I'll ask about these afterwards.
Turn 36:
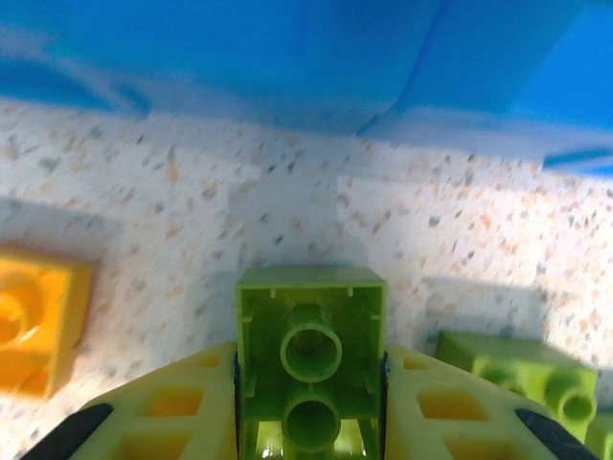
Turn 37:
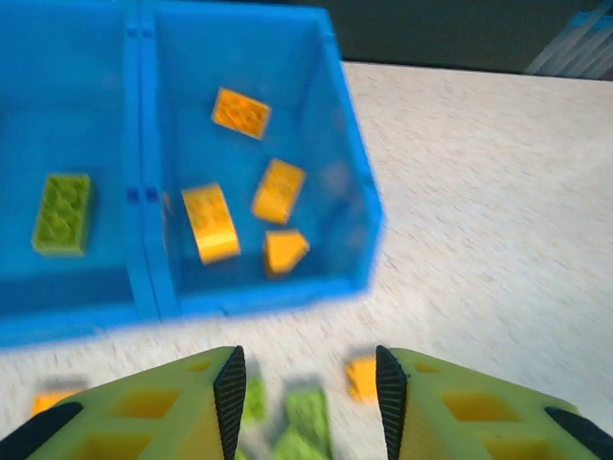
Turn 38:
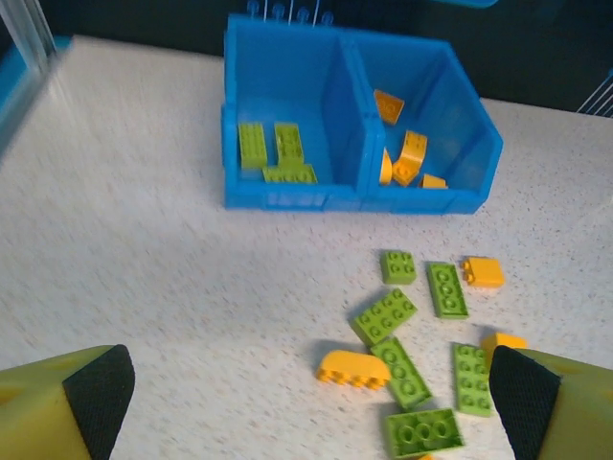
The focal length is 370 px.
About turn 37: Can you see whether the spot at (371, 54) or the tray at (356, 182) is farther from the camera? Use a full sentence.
Of the spot at (371, 54) and the tray at (356, 182), the camera is farther from the spot at (371, 54).

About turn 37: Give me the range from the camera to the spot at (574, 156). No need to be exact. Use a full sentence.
The range from the camera to the spot at (574, 156) is 48 cm.

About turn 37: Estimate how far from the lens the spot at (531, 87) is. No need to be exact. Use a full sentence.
Relative to the camera, the spot at (531, 87) sits at a depth of 51 cm.

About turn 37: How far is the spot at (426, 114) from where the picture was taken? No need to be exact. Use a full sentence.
The z-distance from the camera to the spot at (426, 114) is 45 cm.

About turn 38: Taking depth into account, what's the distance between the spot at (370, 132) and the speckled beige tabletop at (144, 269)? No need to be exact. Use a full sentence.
A string stretched from the spot at (370, 132) to the speckled beige tabletop at (144, 269) would measure 27 cm.

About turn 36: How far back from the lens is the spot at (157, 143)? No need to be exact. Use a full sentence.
The range from the camera to the spot at (157, 143) is 10 cm.

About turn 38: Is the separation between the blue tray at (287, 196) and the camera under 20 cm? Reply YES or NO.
NO

